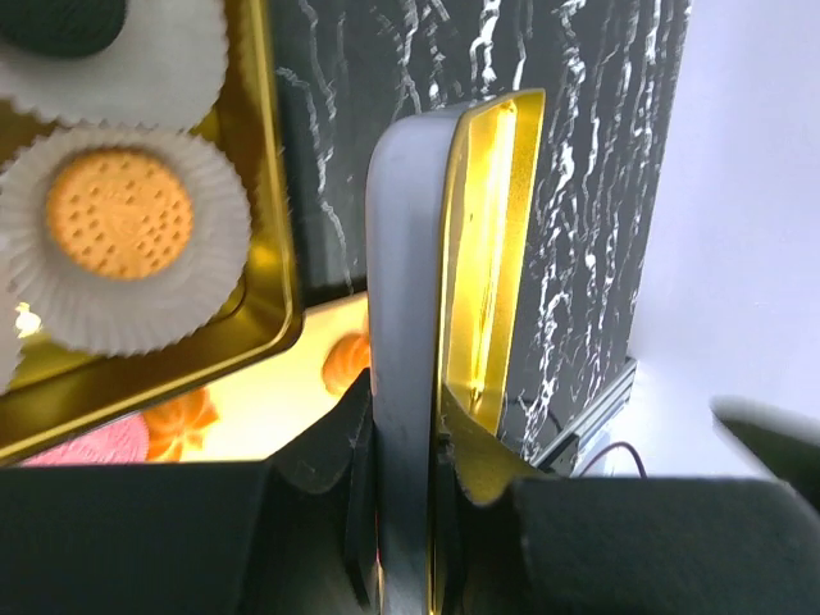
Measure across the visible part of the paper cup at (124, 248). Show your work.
Real size ≈ 8.0 cm
Edge pixels: (124, 130), (124, 354)
Size in pixels = 354 - 130 = 224 px
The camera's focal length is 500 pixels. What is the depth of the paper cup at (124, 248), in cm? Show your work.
Distance from the camera = focal length · real size / size in pixels = 500 · 8.0 / 224 = 17.9 cm
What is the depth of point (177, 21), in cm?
17.7
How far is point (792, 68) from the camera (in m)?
0.548
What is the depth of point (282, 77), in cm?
23.0
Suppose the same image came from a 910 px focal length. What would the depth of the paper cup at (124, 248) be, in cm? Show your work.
Distance from the camera = focal length · real size / size in pixels = 910 · 8.0 / 224 = 32.5 cm
